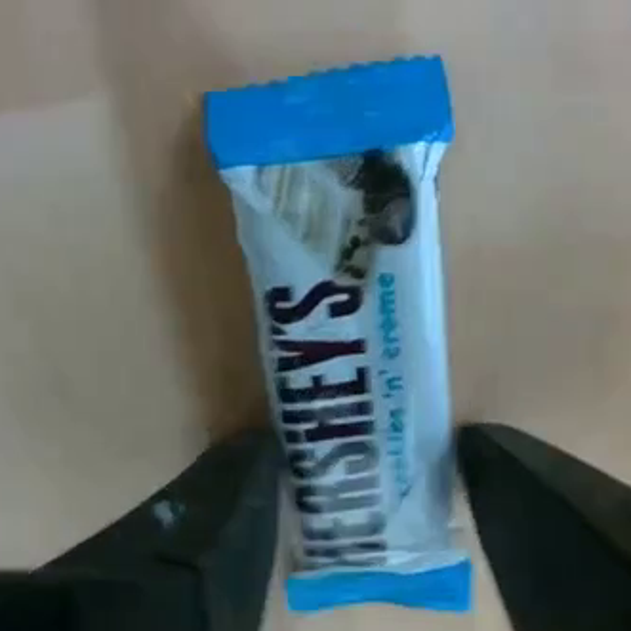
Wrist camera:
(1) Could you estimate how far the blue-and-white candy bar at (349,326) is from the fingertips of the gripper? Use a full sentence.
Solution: Measured at the fingertips, my distance to the blue-and-white candy bar at (349,326) is 3.3 centimeters.
